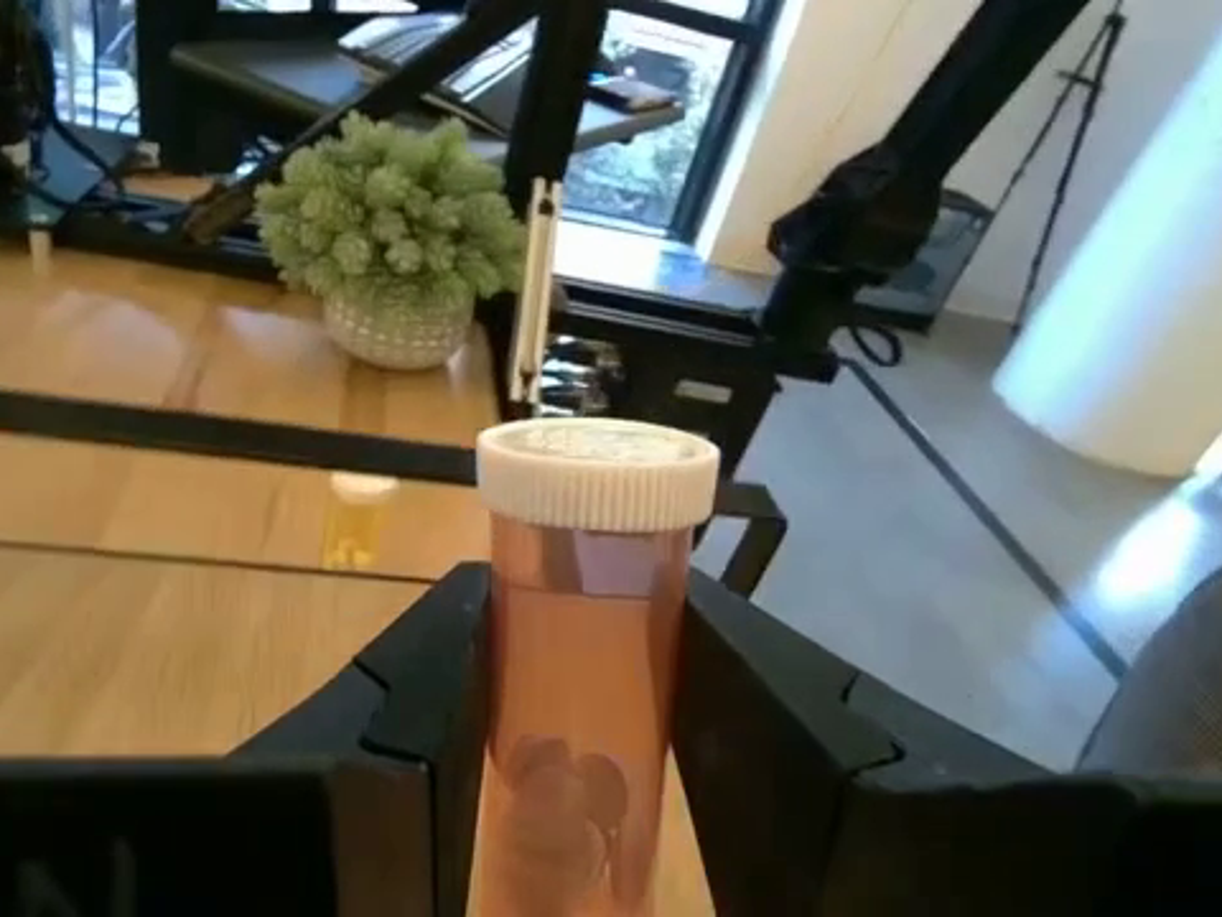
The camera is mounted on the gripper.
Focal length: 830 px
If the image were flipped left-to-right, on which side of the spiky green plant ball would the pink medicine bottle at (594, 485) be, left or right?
Left.
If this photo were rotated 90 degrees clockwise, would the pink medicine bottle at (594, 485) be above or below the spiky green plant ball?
Below.
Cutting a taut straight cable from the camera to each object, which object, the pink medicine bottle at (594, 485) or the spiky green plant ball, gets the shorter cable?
The pink medicine bottle.
